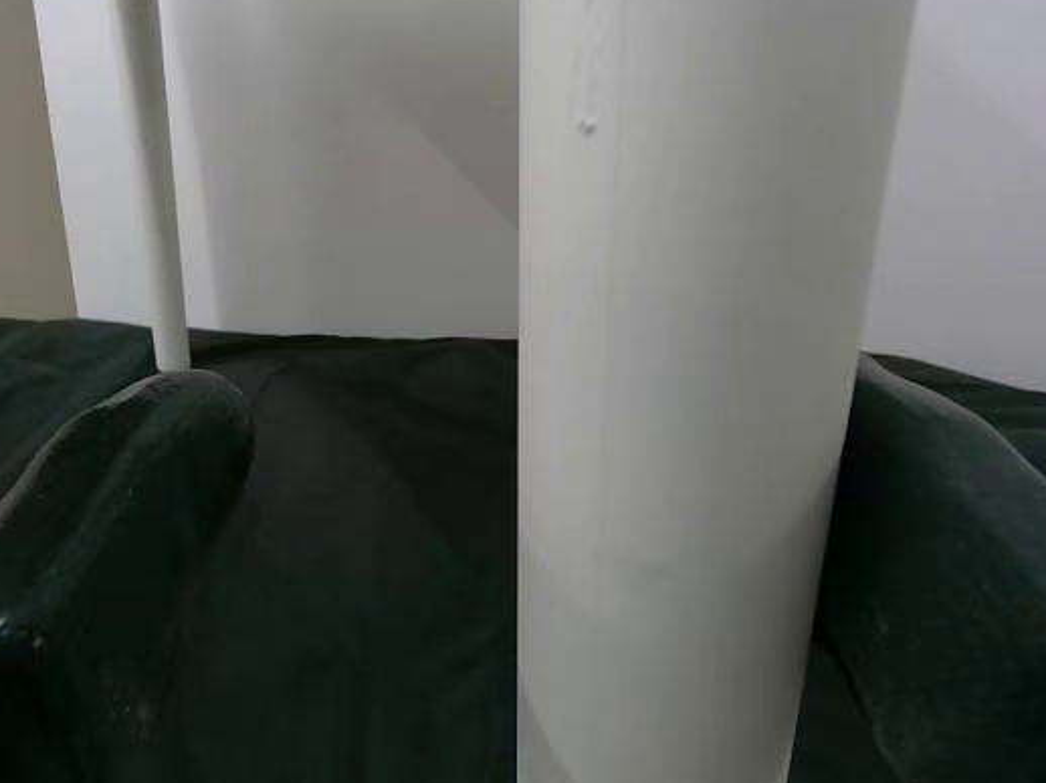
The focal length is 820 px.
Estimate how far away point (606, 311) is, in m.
0.067
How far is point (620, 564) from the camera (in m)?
0.073
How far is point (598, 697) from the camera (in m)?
0.078
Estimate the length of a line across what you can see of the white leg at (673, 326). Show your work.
Real span ≈ 2.9 cm
Edge pixels: (522, 326), (859, 327)
Span in pixels = √((859 − 522)² + (327 − 326)²) = 337 px
